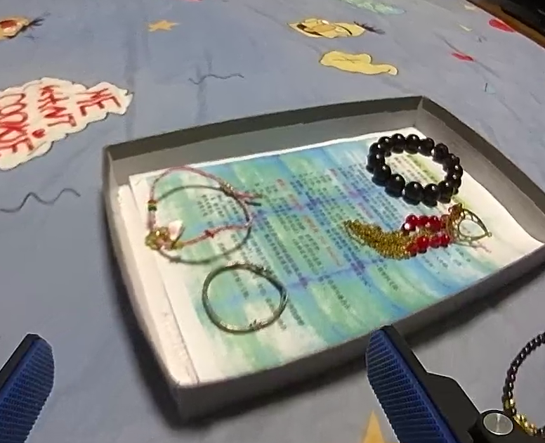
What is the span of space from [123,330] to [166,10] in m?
0.552

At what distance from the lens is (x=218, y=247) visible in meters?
0.263

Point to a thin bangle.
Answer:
(244, 298)

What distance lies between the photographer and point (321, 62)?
488mm

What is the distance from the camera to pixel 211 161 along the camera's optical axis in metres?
0.323

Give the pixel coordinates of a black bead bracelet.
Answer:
(416,168)

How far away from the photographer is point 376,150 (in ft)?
1.144

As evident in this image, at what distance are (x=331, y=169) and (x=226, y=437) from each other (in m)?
0.221

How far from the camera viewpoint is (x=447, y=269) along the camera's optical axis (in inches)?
10.61

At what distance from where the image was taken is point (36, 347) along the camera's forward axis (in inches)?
3.69

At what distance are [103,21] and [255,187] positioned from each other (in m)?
0.423

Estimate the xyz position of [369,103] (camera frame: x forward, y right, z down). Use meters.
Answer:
(0.363, 0.086, -0.102)

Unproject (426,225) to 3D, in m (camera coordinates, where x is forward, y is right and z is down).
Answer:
(0.296, 0.111, 0.003)

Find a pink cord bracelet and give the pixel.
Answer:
[201, 217]

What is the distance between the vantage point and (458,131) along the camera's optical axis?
35.6 cm

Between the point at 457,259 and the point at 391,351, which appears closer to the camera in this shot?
the point at 391,351

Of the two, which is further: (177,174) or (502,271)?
(177,174)

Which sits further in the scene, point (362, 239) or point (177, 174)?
point (177, 174)

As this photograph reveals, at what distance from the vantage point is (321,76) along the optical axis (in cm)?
46.2

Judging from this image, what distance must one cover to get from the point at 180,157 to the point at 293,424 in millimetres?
203
